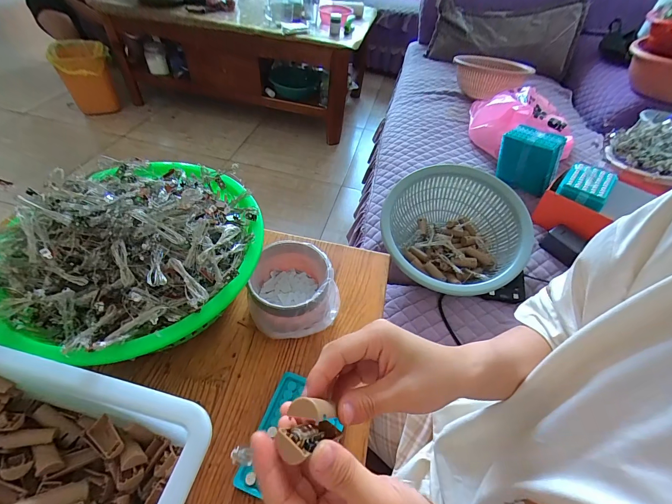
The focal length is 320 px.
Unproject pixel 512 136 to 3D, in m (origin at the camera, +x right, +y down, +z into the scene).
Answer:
(0.449, -0.296, 0.811)

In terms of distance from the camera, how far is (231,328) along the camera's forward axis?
18.60 inches

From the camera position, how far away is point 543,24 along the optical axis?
3.973 feet

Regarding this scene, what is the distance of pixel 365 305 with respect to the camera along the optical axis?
510 mm

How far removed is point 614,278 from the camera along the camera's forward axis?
9.82 inches

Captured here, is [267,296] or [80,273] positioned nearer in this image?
[80,273]

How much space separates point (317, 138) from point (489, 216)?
1.213 meters

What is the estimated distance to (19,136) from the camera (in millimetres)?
1409

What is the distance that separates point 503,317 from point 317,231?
2.784ft

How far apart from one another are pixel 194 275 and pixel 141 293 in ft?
0.184

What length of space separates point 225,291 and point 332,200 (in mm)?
1132

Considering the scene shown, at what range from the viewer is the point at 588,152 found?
3.170ft

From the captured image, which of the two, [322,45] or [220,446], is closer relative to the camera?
[220,446]

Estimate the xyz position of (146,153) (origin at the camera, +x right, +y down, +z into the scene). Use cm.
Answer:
(-96.4, -49.9, 161.5)

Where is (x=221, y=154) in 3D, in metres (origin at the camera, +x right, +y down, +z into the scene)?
(-0.580, -0.491, 1.604)

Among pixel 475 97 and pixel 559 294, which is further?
pixel 475 97

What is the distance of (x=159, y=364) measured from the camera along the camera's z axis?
1.405 ft

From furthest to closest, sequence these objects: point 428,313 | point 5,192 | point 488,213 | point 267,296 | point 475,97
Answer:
point 5,192 > point 475,97 > point 488,213 > point 428,313 > point 267,296

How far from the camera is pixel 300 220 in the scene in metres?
1.355

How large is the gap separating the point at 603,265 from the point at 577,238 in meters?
0.535

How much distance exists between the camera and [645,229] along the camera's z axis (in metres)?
0.233

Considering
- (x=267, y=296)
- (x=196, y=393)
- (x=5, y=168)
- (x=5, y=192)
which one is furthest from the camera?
(x=5, y=168)

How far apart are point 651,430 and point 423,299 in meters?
0.461
